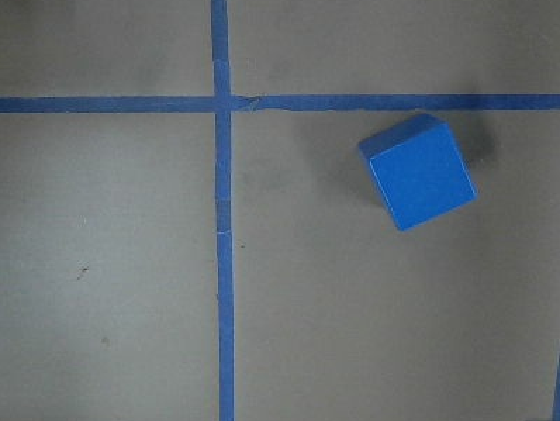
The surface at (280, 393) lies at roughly 18.2 inches from the camera.
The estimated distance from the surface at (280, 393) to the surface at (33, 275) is 7.4 inches.
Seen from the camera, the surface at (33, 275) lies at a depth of 17.1 inches.
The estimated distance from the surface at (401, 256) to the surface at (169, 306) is 6.3 inches.
